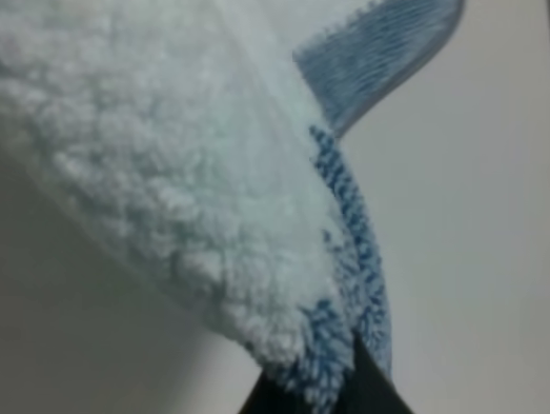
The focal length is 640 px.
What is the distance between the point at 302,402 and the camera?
91mm

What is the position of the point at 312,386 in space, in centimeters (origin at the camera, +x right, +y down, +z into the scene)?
(0.5, 2.6, 9.3)

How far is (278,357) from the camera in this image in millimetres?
93

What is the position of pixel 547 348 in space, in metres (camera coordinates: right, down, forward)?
(0.184, 0.095, 0.430)

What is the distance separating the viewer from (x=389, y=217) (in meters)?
0.34

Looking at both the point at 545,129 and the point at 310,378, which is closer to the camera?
the point at 310,378

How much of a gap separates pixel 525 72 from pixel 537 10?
39mm

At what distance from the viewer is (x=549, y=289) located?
425 mm

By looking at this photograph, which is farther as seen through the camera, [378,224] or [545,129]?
[545,129]

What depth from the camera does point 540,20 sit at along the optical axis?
0.40 metres

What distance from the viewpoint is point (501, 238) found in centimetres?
39.1

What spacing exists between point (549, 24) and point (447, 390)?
23.4 cm

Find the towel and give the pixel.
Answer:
[167,151]

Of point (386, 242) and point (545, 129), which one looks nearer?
point (386, 242)

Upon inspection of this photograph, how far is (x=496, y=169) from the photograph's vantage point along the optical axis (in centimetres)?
38.3

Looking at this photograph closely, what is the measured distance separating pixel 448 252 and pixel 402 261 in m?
0.04

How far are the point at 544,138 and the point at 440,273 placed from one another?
122 mm

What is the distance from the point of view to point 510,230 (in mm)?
396
